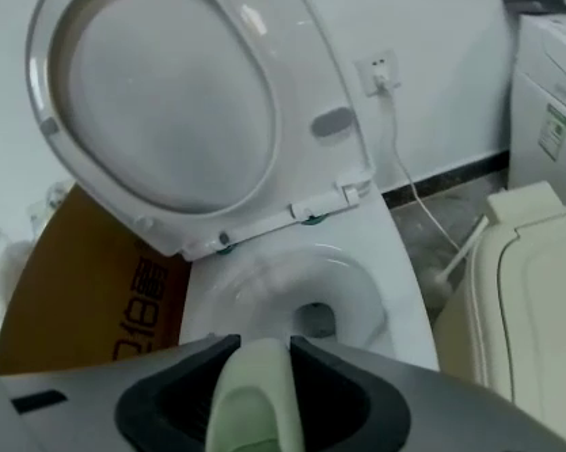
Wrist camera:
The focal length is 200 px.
How far off is pixel (220, 97) from whoever took this picture? I need it in centimetres. Tell me briefly.
Answer: Close to 18.0 cm.
How far off is pixel (398, 291) from whoever took this picture? I need it in centimetres. Tell me briefly.
Answer: Close to 19.8 cm.
How far off is pixel (211, 126) from whoever took this picture? I need it in centimetres. Tell me briefly.
Answer: Close to 20.2 cm.
How far off is pixel (220, 211) from whoever took this picture? I need it in centimetres. Tell me briefly.
Answer: Close to 27.2 cm.
How far off is pixel (133, 194) from whoever took this picture? I need it in centimetres. Tell me briefly.
Answer: Close to 24.6 cm.
How far off is pixel (84, 204) from whoever took this picture? I need it in centimetres. Tell me briefly.
Answer: Close to 29.1 cm.
Checking: how far is pixel (369, 200) from my camera right now? I need it in centimetres. Tell me briefly.
Answer: Somewhere near 27.1 cm.
need distance pixel (133, 194) to pixel (220, 97)
I need it in centimetres. Answer in a sentence.
Answer: It's about 18.1 cm.
